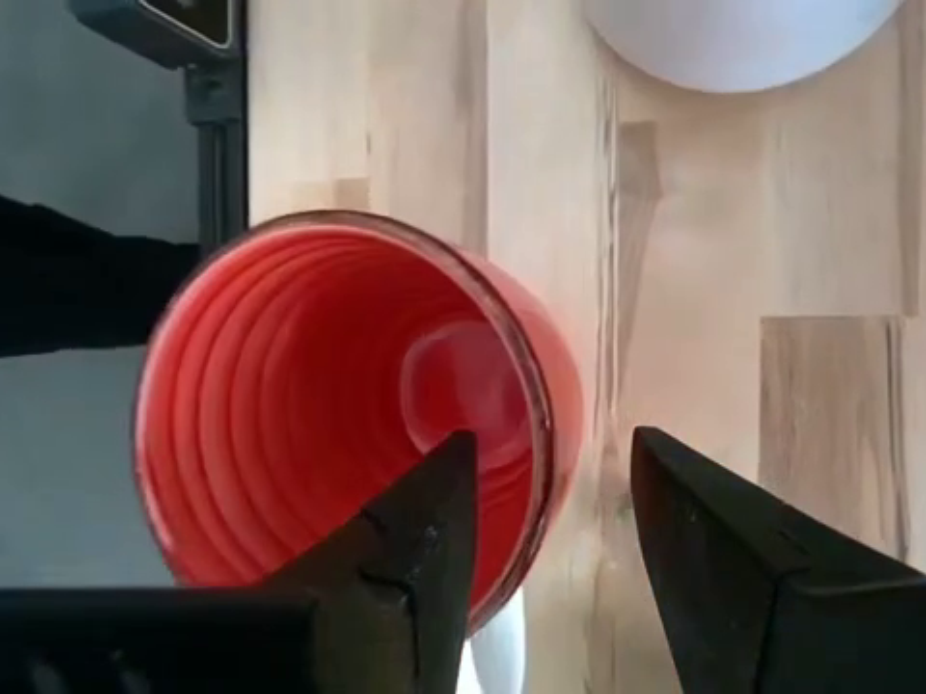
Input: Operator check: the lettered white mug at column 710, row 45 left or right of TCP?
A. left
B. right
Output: B
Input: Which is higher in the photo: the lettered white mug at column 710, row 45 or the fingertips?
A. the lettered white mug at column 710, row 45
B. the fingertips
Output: A
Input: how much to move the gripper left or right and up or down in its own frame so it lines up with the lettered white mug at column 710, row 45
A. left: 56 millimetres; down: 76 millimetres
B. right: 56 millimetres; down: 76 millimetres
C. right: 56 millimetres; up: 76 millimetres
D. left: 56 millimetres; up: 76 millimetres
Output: C
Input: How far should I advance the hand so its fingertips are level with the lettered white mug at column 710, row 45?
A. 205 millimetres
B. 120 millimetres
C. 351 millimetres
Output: B
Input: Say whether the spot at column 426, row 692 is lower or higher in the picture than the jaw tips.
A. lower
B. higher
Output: A
